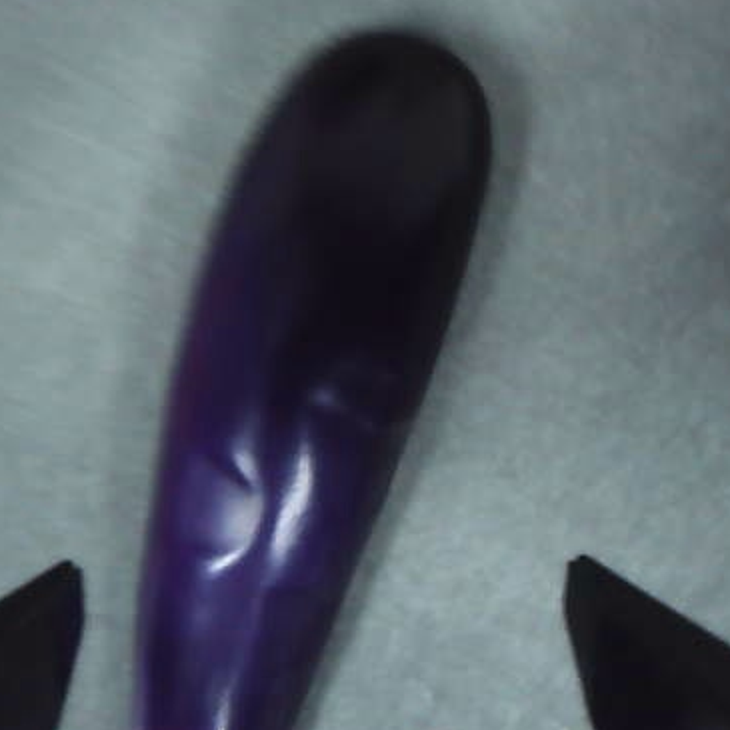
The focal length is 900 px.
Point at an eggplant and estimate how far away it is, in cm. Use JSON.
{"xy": [333, 273], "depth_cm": 16.4}
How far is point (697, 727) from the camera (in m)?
0.087
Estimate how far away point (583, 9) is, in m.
0.195
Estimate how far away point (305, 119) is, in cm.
17.0
